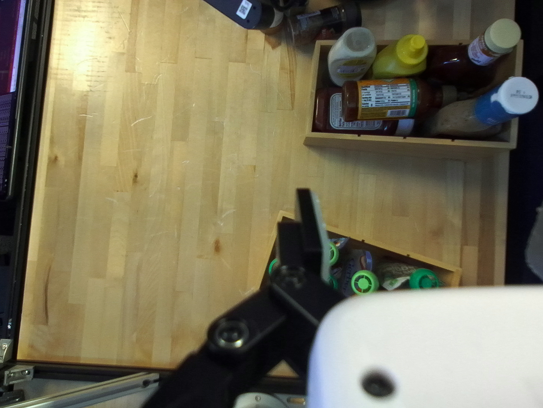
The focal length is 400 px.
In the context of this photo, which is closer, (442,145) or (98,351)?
(442,145)

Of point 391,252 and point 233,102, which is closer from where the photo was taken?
point 391,252

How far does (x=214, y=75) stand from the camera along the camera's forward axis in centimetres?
64.7

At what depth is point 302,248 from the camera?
126 mm

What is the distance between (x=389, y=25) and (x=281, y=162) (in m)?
0.289

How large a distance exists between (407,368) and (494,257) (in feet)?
2.146

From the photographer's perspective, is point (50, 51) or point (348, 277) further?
point (50, 51)

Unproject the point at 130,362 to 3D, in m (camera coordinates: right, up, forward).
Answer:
(-0.223, -0.250, 0.628)

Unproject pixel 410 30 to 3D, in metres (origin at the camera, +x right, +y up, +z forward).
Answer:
(0.230, 0.287, 0.652)

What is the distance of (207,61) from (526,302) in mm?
638

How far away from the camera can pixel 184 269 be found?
2.081 ft

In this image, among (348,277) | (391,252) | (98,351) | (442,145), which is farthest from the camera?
(98,351)

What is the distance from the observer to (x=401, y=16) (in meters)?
0.653

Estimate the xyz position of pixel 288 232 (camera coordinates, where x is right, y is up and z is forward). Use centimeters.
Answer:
(0.6, -1.0, 14.4)

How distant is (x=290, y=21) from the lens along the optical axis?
2.042 feet

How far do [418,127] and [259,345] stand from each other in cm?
54.2

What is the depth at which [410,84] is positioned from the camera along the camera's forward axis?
1.718 feet

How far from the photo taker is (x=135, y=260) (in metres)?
0.634

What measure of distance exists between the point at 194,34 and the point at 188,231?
324 mm

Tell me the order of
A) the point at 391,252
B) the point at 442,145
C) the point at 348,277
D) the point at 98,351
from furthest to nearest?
the point at 98,351, the point at 391,252, the point at 442,145, the point at 348,277

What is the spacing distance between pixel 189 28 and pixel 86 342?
535 millimetres

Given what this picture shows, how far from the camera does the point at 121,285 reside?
2.075 feet

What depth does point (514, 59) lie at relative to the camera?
0.526 meters
